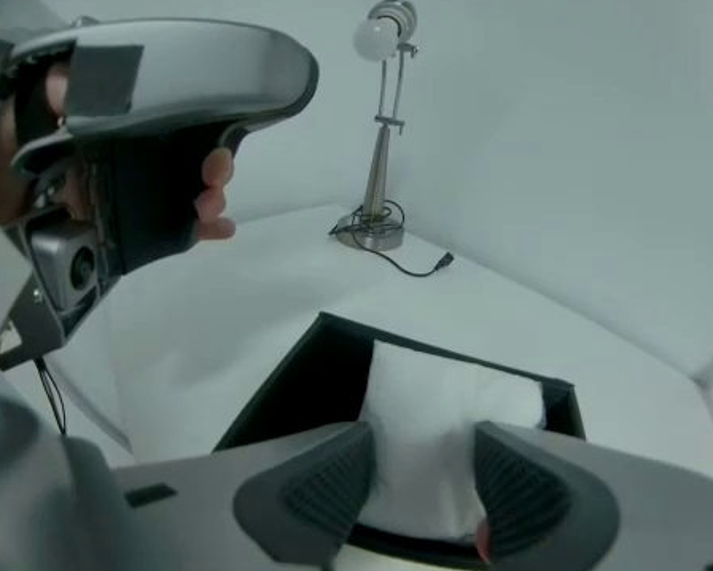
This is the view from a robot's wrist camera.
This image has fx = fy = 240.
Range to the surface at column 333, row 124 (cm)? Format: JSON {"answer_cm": 62.8}
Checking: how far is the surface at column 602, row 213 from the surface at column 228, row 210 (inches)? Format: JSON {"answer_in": 31.6}
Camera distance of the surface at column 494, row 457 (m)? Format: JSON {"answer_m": 0.074}
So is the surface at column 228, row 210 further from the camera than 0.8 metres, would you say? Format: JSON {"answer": false}
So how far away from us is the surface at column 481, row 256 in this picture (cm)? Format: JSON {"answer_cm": 48.9}
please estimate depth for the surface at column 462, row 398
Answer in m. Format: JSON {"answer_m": 0.102}
